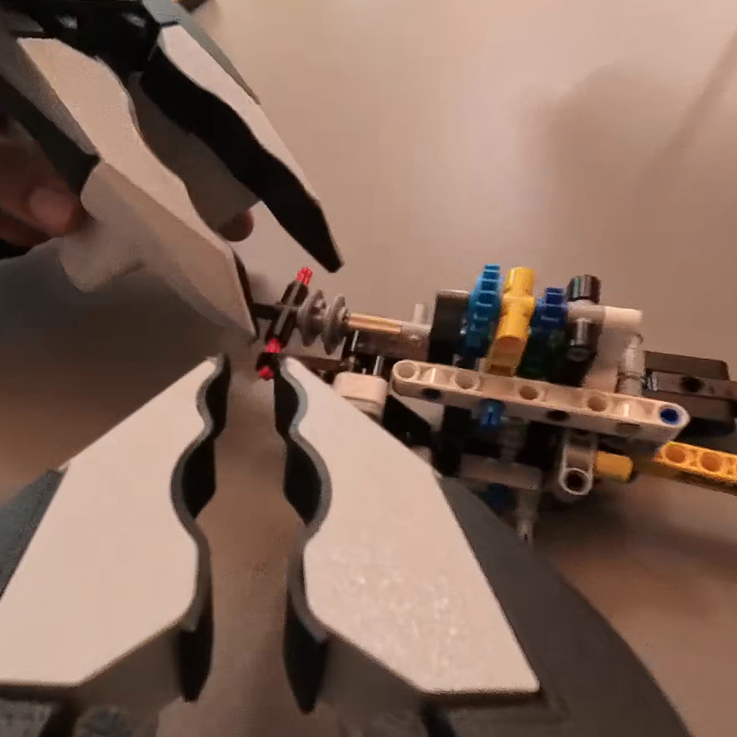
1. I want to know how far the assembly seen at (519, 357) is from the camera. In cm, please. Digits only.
16.0
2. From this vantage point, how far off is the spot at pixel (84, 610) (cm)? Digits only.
6.4
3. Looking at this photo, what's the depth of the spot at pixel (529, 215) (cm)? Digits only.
27.0
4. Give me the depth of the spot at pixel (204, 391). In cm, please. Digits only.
11.1
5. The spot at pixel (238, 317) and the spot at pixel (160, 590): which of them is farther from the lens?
spot at pixel (238, 317)
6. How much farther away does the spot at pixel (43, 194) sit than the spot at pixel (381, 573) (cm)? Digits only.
9.6
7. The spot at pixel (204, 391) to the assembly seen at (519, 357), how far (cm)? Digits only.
8.5
